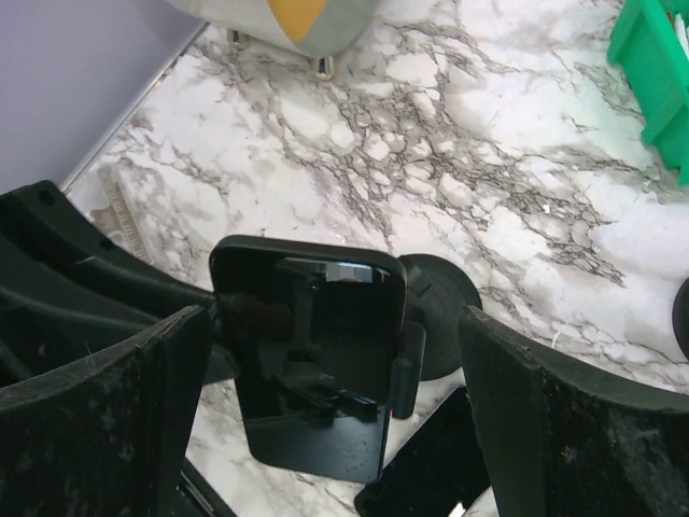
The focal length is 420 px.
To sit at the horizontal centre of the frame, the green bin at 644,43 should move left.
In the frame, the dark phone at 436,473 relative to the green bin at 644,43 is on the left.
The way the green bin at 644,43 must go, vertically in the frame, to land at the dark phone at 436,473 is down.
